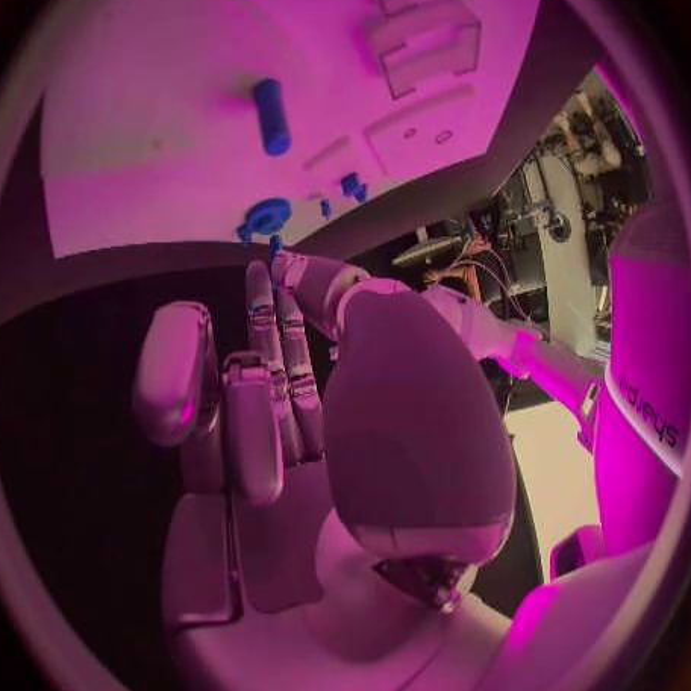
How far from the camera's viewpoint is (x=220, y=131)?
0.095 m

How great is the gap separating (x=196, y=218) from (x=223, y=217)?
3.5cm

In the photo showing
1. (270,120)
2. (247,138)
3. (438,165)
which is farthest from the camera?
(438,165)

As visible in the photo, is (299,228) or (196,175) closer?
(196,175)

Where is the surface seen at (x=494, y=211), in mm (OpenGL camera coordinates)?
(474, 332, -490)

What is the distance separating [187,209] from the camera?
153 millimetres

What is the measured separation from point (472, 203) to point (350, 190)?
1.662 feet

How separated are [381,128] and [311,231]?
241mm

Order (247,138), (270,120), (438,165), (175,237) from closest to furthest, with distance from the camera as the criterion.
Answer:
(270,120) → (247,138) → (175,237) → (438,165)

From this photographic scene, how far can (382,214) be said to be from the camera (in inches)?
16.59

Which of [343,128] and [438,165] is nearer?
[343,128]

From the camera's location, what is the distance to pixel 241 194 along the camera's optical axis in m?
0.180

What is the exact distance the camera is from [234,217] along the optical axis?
21.2cm

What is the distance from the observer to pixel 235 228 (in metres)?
0.236

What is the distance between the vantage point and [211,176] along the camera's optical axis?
0.132 m

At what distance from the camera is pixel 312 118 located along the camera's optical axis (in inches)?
4.83

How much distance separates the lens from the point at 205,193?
0.483ft

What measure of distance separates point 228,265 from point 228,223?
0.585 ft

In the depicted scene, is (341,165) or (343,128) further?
(341,165)

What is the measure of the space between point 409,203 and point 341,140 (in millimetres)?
295

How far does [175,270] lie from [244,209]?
0.583 ft

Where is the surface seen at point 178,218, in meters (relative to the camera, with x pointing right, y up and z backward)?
(-0.178, 0.108, -0.156)

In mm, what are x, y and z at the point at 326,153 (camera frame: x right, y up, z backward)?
(-18, 156, -171)
